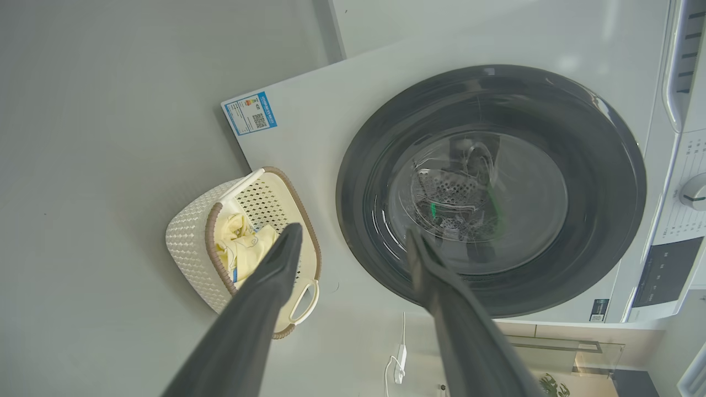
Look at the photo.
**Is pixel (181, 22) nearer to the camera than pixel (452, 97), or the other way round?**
Pixel (452, 97)

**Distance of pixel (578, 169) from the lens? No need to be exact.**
39 cm

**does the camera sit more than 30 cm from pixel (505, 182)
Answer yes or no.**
Yes

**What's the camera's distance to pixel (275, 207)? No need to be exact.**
57 cm

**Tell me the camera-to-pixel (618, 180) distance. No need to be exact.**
36 cm

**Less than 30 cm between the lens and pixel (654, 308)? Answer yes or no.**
No

